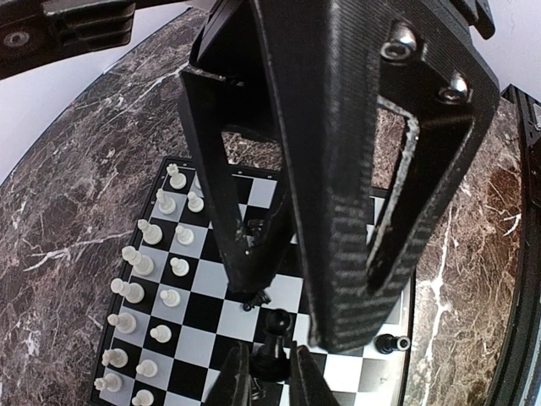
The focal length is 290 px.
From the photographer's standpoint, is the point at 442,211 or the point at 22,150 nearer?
the point at 442,211

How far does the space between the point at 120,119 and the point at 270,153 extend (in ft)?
0.750

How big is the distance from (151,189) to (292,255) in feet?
0.541

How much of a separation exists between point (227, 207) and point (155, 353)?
19.5cm

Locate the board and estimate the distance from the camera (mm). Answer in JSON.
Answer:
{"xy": [197, 340], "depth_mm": 227}

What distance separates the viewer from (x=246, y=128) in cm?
10.9

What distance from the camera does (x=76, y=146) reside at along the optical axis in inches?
14.02

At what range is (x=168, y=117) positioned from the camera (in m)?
0.371

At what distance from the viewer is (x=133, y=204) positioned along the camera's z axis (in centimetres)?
30.9

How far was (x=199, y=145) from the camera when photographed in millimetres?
98

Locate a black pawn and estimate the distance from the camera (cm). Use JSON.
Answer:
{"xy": [277, 325], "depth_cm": 8.8}

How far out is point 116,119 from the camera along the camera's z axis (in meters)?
0.376

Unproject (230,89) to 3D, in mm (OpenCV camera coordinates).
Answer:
(-13, -44, 104)

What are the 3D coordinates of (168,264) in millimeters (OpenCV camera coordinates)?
(-89, 56, 259)

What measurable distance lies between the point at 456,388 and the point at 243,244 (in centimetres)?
28.0

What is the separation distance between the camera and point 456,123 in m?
0.058

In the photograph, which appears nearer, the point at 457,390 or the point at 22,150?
the point at 457,390

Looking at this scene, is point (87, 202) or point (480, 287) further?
point (87, 202)

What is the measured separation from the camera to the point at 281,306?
0.239 meters
